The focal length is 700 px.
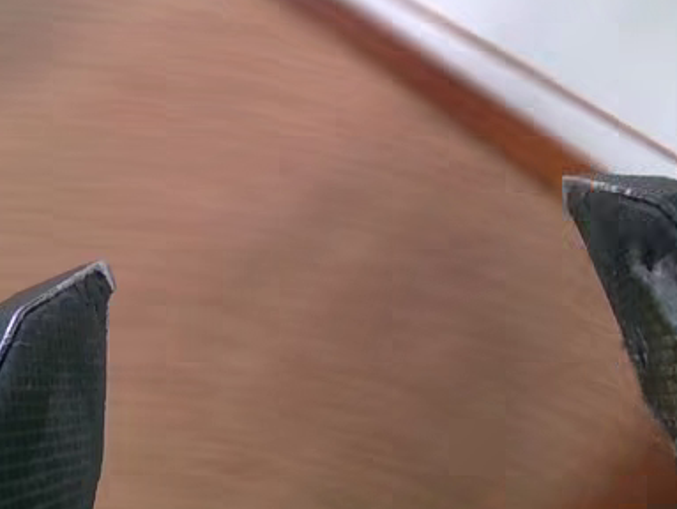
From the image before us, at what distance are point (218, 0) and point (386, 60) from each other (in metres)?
0.07

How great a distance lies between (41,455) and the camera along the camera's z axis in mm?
72

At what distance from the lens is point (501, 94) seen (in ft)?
0.92

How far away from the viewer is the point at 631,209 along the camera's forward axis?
0.09 m

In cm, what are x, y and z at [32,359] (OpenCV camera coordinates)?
(-3.4, 1.2, 7.4)

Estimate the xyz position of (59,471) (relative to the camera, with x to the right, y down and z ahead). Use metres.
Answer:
(-0.031, 0.024, 0.076)

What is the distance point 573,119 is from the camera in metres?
0.28

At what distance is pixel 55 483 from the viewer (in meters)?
0.07

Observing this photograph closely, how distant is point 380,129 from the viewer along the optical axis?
0.830ft

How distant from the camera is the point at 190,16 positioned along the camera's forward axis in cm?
27.4

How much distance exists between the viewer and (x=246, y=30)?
0.27 metres

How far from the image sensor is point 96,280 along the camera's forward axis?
3.87 inches

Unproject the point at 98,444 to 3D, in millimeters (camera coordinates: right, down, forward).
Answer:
(-31, 25, 88)
